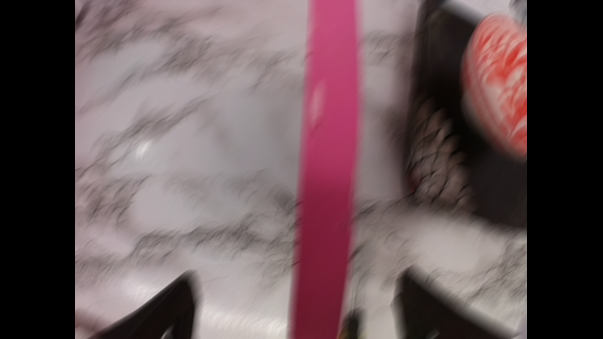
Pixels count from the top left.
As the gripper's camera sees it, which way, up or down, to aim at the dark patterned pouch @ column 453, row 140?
Up

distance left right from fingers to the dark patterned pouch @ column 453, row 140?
12.6 centimetres to the right

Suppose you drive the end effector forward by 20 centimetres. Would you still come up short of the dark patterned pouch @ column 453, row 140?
No

